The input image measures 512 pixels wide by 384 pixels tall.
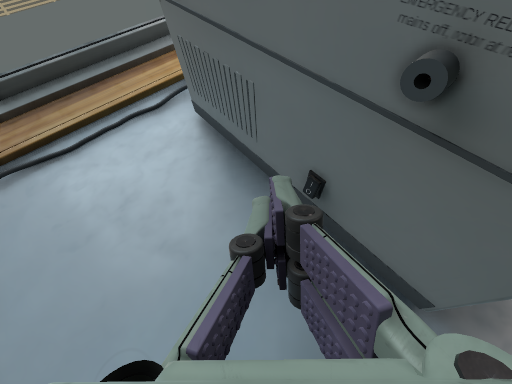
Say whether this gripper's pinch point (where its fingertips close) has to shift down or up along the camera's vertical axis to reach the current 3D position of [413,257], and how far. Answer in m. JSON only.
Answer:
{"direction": "down", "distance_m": 0.031}

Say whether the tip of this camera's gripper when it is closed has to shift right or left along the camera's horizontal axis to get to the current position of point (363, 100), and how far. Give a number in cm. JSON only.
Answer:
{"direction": "right", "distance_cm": 4.7}

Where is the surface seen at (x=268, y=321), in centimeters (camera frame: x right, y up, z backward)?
(1.1, -11.6, -19.5)

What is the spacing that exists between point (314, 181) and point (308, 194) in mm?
17

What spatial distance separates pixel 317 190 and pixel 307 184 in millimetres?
10

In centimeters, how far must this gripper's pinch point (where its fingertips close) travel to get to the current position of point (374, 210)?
8.3

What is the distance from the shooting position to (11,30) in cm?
356.3

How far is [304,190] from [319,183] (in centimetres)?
2.0

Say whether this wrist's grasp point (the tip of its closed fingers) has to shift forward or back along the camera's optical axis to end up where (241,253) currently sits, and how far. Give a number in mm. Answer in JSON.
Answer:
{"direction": "back", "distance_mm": 43}

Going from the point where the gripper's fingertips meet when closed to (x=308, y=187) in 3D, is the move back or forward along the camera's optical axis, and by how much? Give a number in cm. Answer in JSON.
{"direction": "forward", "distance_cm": 6.7}

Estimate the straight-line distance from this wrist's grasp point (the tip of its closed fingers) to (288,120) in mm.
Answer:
89

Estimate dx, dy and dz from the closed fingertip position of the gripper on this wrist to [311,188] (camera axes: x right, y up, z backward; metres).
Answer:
(0.039, 0.020, -0.065)

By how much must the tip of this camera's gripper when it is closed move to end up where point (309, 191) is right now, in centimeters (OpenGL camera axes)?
(3.9, 1.7, -6.9)

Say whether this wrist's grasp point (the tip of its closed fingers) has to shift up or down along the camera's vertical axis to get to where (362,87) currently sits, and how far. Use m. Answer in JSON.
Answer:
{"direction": "up", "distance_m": 0.071}

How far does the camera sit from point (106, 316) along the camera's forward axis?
0.20m

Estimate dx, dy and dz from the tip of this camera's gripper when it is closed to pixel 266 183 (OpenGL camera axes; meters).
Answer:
(0.003, 0.027, -0.145)

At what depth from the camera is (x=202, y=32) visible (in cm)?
19.7

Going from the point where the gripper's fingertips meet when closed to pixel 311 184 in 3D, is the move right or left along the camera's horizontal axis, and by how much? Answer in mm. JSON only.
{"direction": "right", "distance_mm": 39}

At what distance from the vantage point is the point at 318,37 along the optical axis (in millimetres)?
115

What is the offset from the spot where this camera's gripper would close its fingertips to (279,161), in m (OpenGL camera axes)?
(0.014, 0.048, -0.098)
